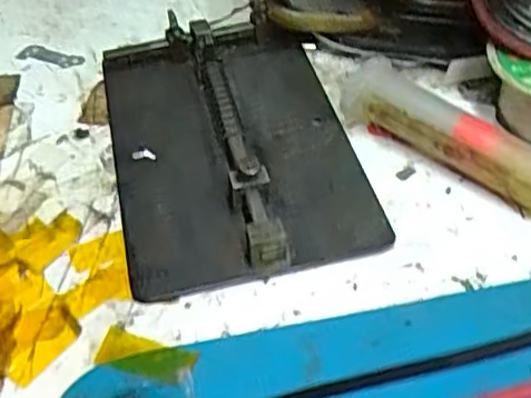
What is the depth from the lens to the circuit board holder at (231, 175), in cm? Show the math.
Opposite edges: (170, 11), (233, 284)
Actual size across the view ≈ 9.6 cm
Size in pixels = √((233 - 170)² + (284 - 11)²) = 280 px
Focal length ≈ 670 px
Distance from the camera = focal length × actual size / size in pixels = 670 × 9.6 / 280 = 23.0 cm
